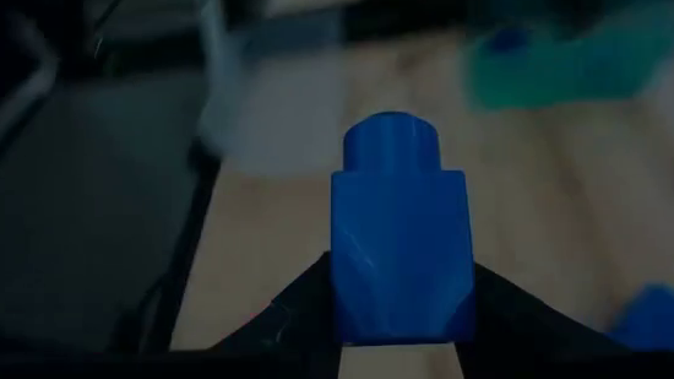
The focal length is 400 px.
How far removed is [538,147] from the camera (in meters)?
0.350

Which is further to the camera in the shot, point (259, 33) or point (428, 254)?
point (259, 33)

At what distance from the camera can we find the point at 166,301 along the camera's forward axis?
33.7 cm

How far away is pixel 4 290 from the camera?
15.17 inches

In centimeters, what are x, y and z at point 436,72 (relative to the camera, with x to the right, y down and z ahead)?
(11.3, -13.1, 44.4)

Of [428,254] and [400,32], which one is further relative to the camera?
[400,32]

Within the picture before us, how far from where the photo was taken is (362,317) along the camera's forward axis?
0.260 ft

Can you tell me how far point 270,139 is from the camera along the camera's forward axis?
0.432 m

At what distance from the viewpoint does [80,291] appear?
36.3 cm

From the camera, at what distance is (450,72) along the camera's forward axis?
439 mm

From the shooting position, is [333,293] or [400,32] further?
[400,32]

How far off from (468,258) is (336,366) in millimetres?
39

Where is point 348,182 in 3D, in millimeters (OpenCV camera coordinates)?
(3, -2, 90)

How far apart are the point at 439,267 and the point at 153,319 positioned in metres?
0.311

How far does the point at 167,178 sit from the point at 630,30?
0.462 meters

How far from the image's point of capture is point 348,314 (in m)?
0.080

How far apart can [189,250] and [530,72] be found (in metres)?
0.348

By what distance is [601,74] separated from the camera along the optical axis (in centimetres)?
35.1

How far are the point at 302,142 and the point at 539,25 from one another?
0.286 m

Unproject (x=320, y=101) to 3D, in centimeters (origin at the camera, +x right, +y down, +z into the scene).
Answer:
(-1.8, -9.9, 45.4)

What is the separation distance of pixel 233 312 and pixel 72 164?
308 millimetres

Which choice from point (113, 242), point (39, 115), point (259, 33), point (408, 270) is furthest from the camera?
point (39, 115)

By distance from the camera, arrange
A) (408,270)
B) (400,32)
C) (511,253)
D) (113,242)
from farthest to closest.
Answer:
(400,32)
(113,242)
(511,253)
(408,270)
